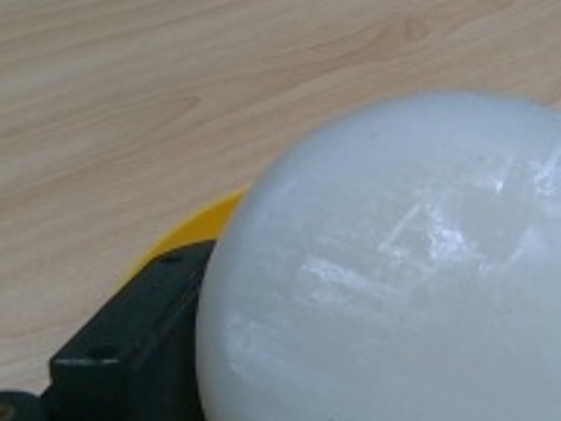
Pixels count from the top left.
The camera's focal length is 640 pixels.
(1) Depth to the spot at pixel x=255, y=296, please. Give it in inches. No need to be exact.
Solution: 3 inches.
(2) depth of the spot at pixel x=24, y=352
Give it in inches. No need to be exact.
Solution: 9 inches.
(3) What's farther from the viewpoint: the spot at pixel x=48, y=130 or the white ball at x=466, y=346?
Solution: The spot at pixel x=48, y=130.
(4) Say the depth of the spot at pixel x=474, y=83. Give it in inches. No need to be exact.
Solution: 11 inches.
